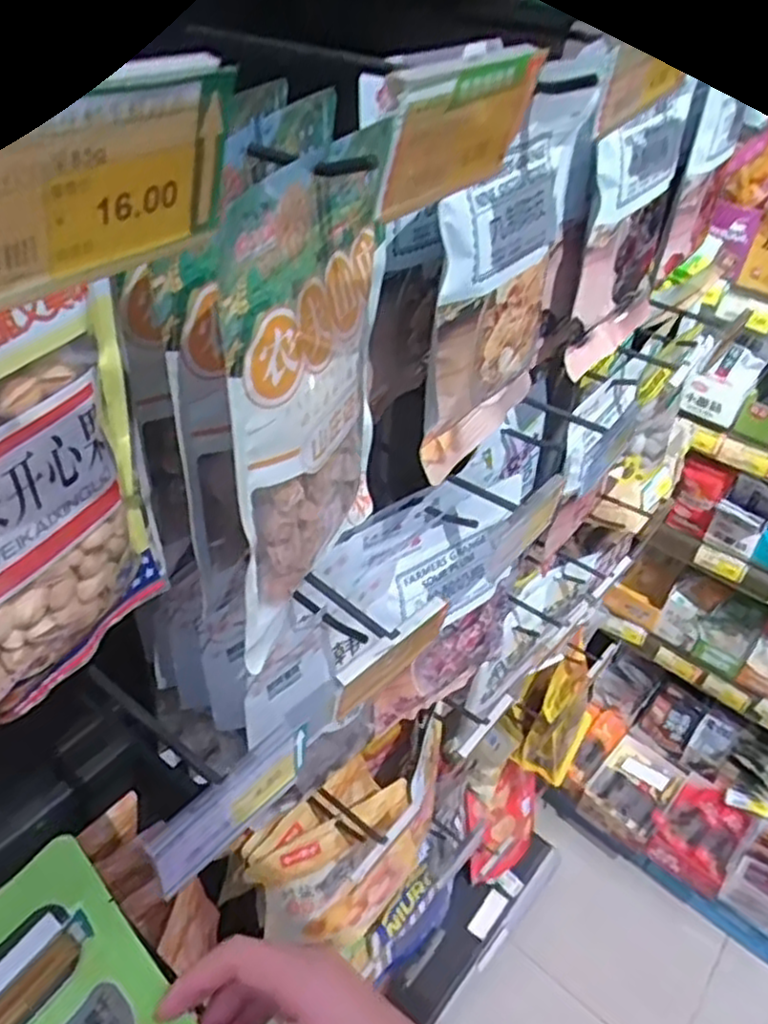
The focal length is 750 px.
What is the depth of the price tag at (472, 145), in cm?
24.7
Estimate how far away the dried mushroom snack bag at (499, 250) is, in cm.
45.8
